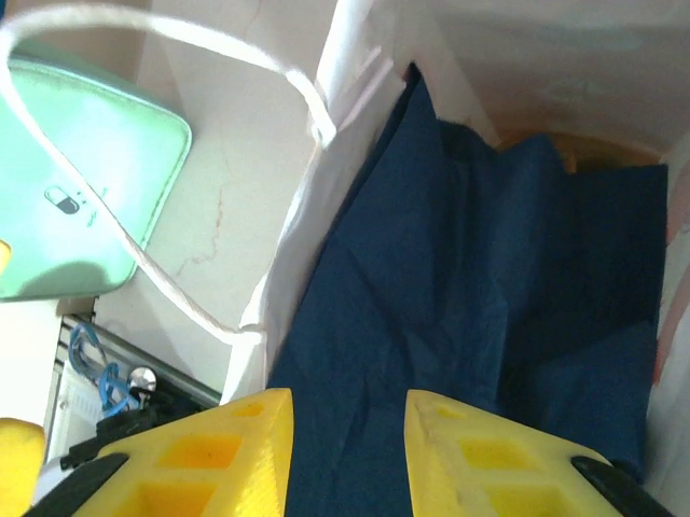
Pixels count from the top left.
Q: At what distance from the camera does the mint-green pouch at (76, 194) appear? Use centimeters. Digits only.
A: 44.1
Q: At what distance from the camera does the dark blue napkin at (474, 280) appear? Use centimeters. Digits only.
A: 21.2
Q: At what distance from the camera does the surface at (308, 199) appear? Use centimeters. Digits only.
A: 14.4
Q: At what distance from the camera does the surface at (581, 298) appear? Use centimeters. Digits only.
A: 22.6
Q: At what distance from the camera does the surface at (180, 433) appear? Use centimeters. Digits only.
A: 7.1
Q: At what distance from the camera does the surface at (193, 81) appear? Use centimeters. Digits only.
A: 53.0
